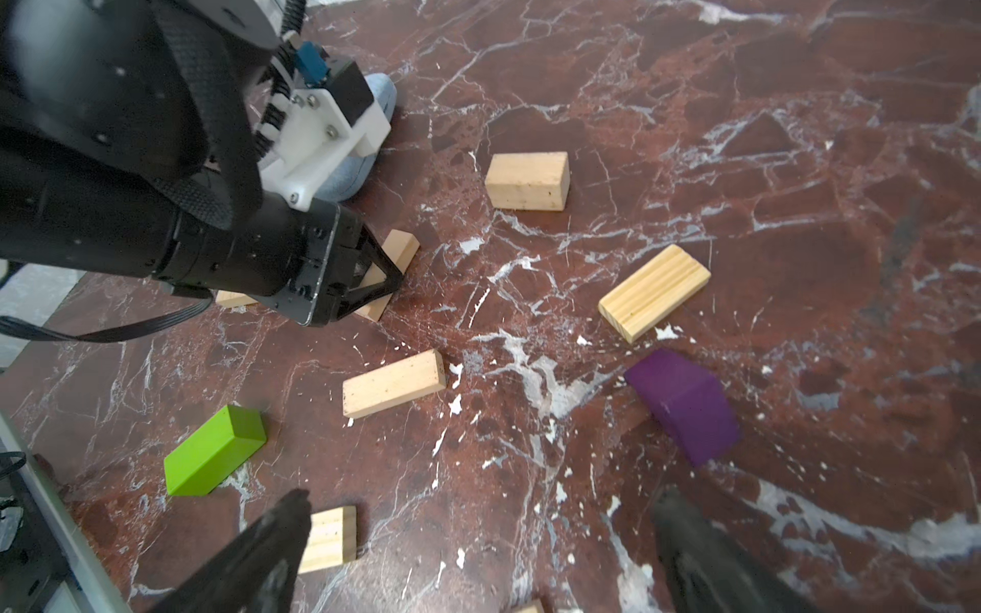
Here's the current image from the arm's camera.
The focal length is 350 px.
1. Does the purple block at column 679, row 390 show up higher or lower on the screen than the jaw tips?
higher
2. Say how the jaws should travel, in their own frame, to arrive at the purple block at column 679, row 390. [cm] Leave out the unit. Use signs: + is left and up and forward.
(-10.4, -2.6, 7.6)
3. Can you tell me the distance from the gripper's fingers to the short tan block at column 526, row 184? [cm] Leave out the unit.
22.0
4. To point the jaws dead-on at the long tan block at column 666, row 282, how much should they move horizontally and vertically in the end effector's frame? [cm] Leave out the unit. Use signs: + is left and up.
(-11.9, 0.5)
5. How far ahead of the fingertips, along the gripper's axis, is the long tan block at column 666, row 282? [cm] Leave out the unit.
13.4
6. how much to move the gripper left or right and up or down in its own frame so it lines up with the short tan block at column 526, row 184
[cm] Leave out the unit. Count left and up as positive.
(-4.0, 4.9)
